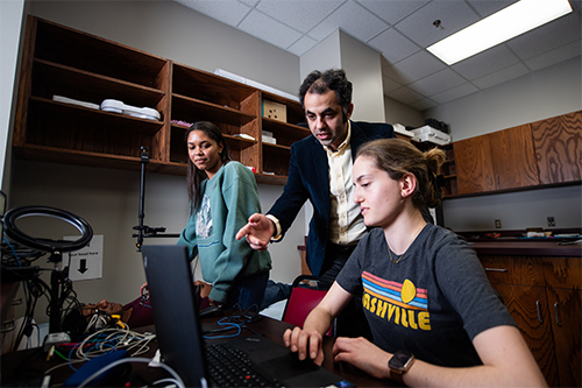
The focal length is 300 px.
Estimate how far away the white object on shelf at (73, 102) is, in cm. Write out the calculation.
Endpoints: (52, 97), (99, 107)
Physical size: about 29.7 cm
Apparent size = sqrt((99 - 52)^2 + (107 - 97)^2) = 48 px
Depth = focal length * physical size / apparent size = 300 * 29.7 / 48 = 185.6 cm
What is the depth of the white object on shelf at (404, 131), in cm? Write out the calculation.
Endpoints: (392, 125), (414, 136)
Physical size: about 33.9 cm
Apparent size = sqrt((414 - 392)^2 + (136 - 125)^2) = 25 px
Depth = focal length * physical size / apparent size = 300 * 33.9 / 25 = 406.8 cm
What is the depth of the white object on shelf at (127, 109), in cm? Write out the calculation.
Endpoints: (101, 103), (160, 115)
Physical size: about 40.9 cm
Apparent size = sqrt((160 - 101)^2 + (115 - 103)^2) = 60 px
Depth = focal length * physical size / apparent size = 300 * 40.9 / 60 = 204.5 cm
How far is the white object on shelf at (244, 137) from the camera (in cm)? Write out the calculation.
Endpoints: (233, 134), (255, 139)
Physical size: about 19.5 cm
Apparent size = sqrt((255 - 233)^2 + (139 - 134)^2) = 23 px
Depth = focal length * physical size / apparent size = 300 * 19.5 / 23 = 254.3 cm
